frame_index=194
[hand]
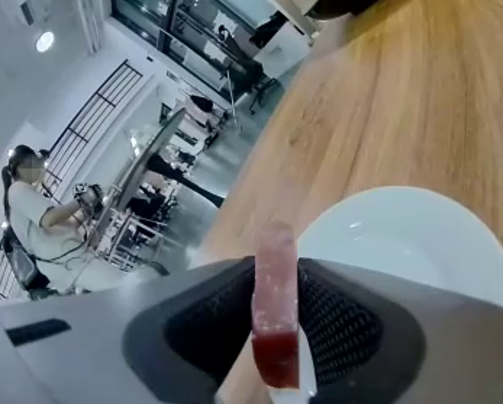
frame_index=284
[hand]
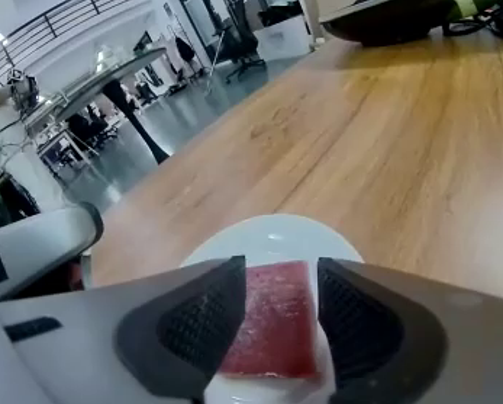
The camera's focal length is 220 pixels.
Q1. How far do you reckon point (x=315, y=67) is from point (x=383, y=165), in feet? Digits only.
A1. 1.2

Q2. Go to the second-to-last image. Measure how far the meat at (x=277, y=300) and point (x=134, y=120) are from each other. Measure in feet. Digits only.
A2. 21.4

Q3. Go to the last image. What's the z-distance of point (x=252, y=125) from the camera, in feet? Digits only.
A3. 1.1

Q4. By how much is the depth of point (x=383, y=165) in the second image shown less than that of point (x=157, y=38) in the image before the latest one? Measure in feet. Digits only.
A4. 13.4

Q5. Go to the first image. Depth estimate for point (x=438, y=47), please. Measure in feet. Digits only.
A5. 0.4

